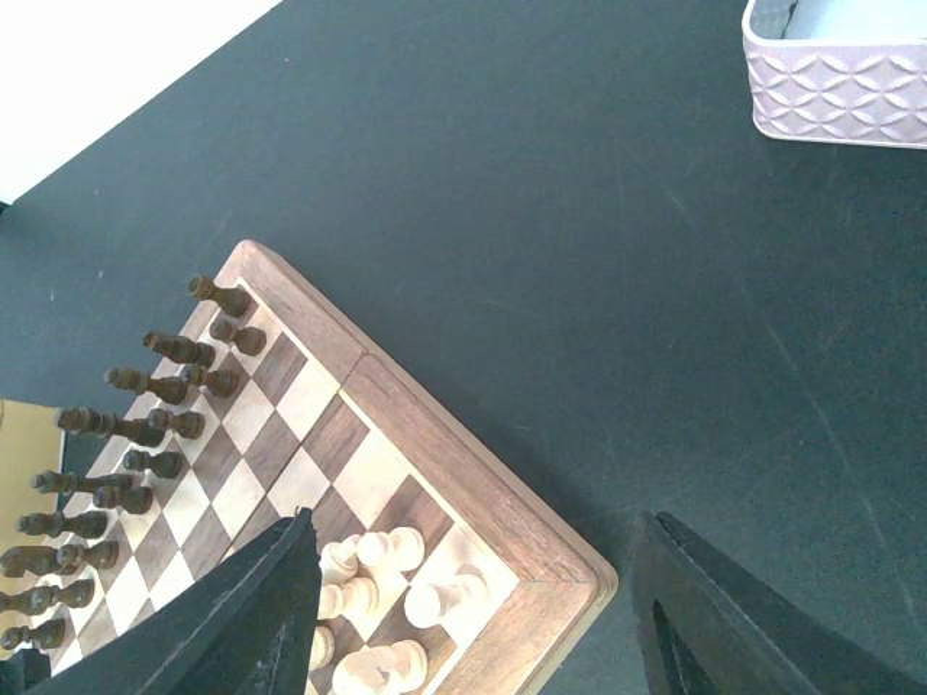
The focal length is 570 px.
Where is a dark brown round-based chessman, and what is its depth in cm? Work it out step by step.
Pixel: (249, 339)
Edge pixels: (211, 328), (264, 345)
Apparent size = √((264 − 211)² + (345 − 328)²) = 56 px
Real size ≈ 2.8 cm
Distance = focal length × real size / apparent size = 570 × 2.8 / 56 = 28.5 cm
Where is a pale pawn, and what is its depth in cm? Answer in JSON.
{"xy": [429, 601], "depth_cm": 17.8}
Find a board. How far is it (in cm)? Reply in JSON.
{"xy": [326, 430], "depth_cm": 26.4}
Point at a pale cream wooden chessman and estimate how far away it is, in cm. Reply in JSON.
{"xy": [397, 549], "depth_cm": 21.5}
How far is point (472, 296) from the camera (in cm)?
27.4
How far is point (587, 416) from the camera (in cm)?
22.6
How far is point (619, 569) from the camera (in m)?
0.20
